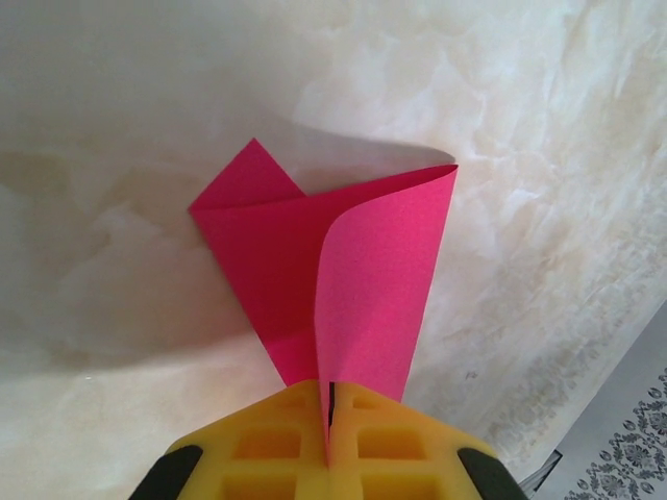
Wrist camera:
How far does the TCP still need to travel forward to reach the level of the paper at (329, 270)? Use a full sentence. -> Depth-wise, along the approach, the paper at (329, 270) lies in front of the fingers by 1.9 centimeters.
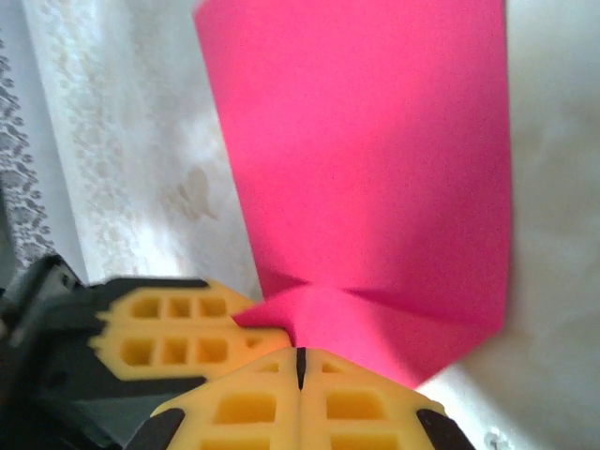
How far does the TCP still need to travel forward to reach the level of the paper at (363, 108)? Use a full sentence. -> Depth-wise, along the approach, the paper at (363, 108) lies in front of the fingers by 3.0 centimeters.
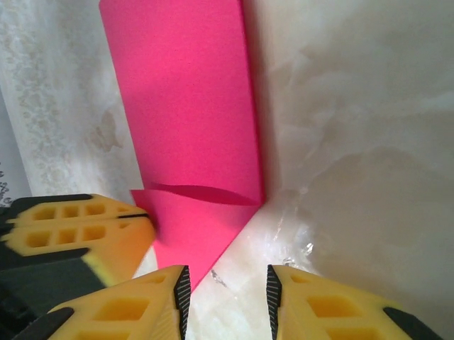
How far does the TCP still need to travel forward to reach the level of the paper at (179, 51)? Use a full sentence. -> Depth-wise, along the approach, the paper at (179, 51) lies in front of the fingers by 5.8 centimeters.
